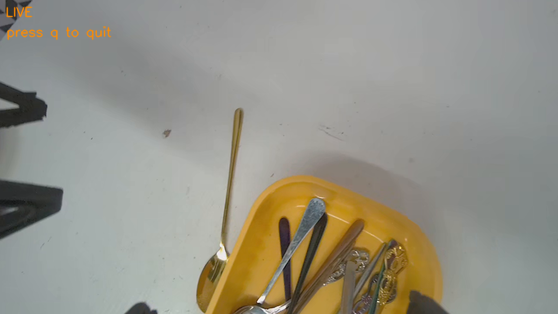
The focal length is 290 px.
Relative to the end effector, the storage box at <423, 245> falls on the right.
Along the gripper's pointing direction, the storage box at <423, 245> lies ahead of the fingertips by 11.4 cm.
